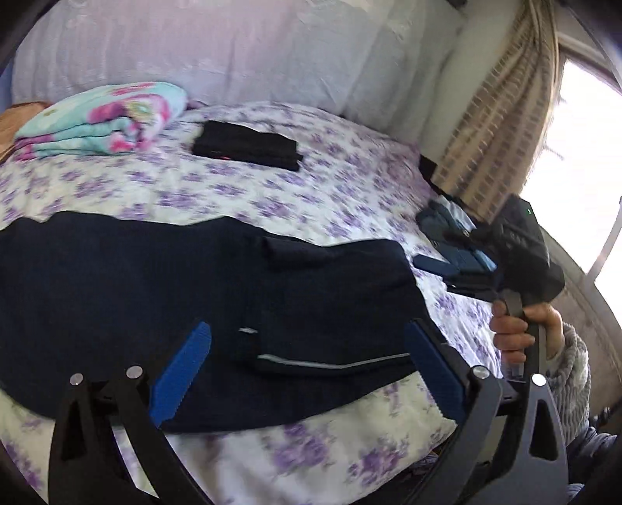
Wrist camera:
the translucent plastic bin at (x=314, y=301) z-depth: no translucent plastic bin in view
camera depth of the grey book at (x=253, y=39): grey book not found
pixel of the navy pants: (x=202, y=295)
